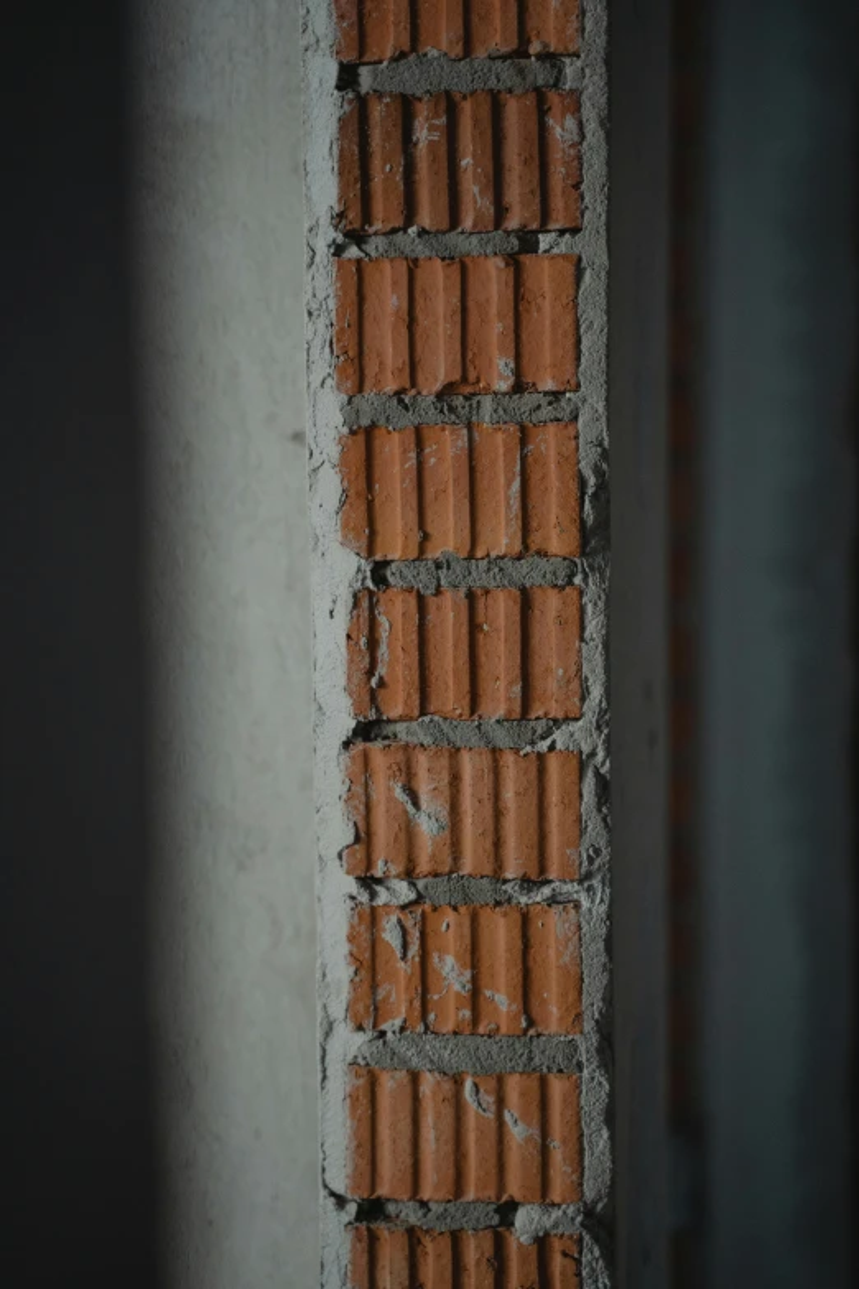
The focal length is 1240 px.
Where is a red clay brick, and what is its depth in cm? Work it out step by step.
Position in the image: (456, 325)
Opposite edges: (334, 328), (576, 321)
Apparent size = √((576 - 334)² + (328 - 321)²) = 242 px
True size ≈ 11.5 cm
Distance = focal length × true size / apparent size = 1240 × 11.5 / 242 = 58.9 cm
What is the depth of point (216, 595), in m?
0.693
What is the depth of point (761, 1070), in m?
0.764
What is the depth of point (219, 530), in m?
0.690
